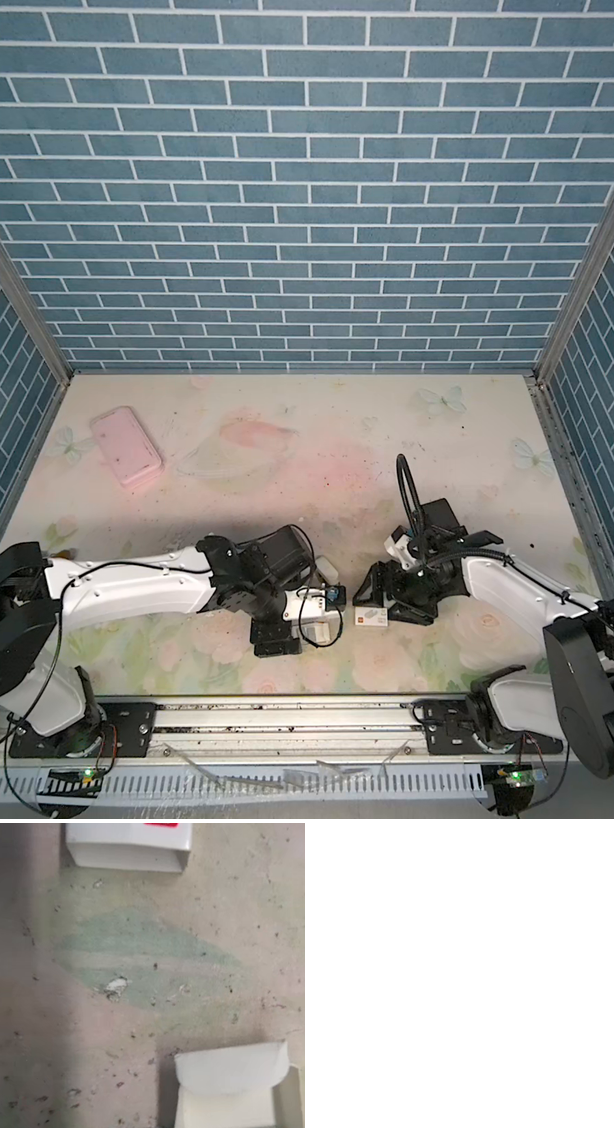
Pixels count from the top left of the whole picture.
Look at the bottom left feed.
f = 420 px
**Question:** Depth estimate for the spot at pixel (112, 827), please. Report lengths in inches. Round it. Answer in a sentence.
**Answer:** The spot at pixel (112, 827) appears at a camera distance of 4 in.

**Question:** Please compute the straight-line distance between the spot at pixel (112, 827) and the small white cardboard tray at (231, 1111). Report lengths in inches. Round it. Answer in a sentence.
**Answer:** The distance from the spot at pixel (112, 827) to the small white cardboard tray at (231, 1111) is 3 in.

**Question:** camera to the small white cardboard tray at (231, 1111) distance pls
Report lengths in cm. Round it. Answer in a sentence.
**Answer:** The z-distance from the camera to the small white cardboard tray at (231, 1111) is 11 cm.

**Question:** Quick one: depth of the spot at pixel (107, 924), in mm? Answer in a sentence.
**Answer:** The camera is separated from the spot at pixel (107, 924) by 123 mm.

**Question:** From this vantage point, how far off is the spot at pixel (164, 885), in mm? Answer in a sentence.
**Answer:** The spot at pixel (164, 885) is at a depth of 122 mm.

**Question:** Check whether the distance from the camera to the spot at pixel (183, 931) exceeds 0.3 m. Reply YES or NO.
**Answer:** NO

